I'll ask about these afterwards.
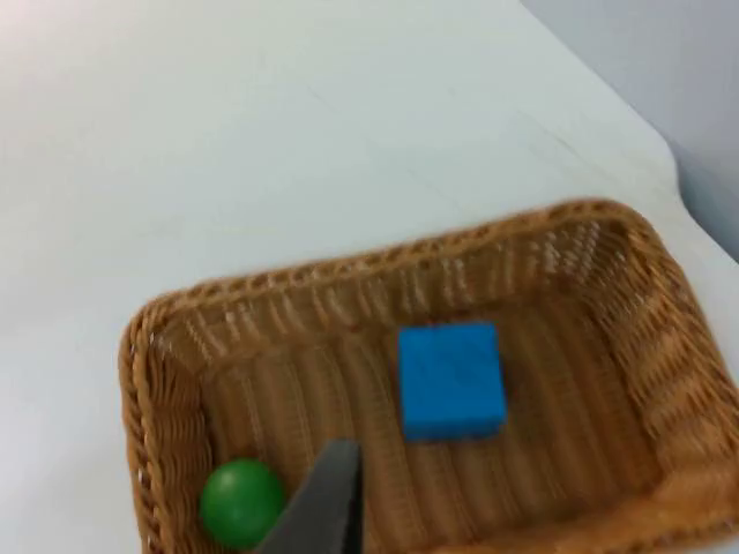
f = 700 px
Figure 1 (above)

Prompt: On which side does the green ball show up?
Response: Left.

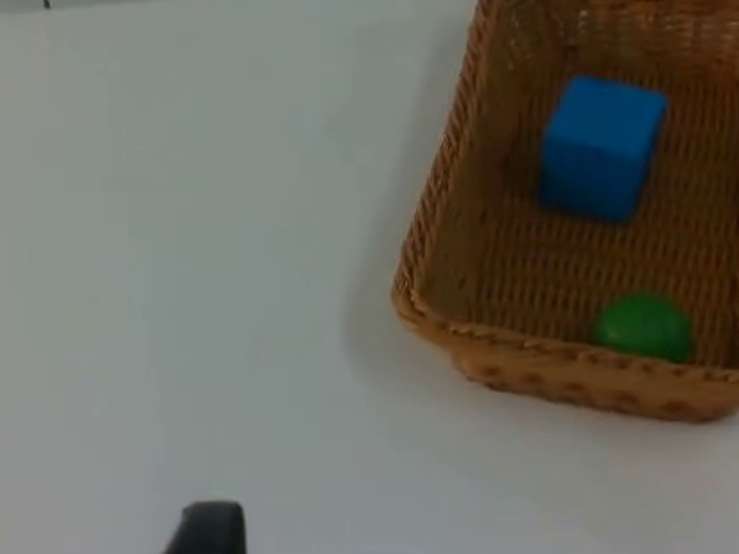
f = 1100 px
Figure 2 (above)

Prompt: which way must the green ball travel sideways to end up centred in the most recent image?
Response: Left.

